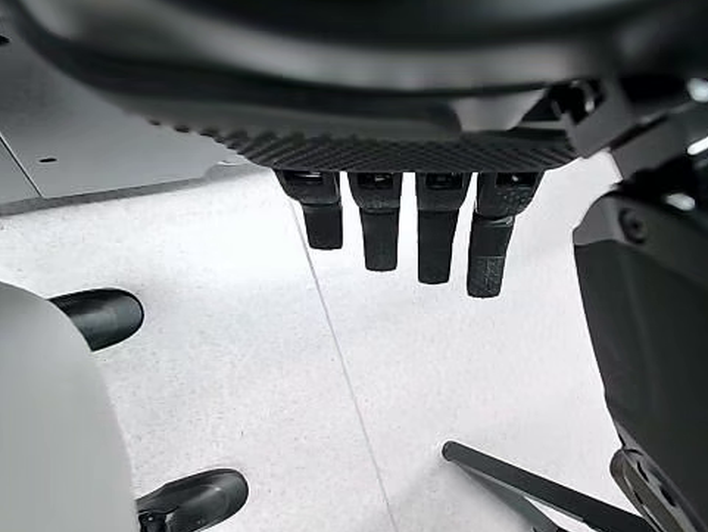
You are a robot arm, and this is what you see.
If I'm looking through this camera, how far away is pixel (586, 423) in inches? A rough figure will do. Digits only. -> 33
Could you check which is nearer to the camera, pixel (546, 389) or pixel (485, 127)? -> pixel (485, 127)
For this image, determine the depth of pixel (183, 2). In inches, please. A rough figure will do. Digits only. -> 2
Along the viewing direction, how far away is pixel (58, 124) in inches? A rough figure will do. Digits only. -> 12
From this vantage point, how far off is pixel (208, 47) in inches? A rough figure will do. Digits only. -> 2
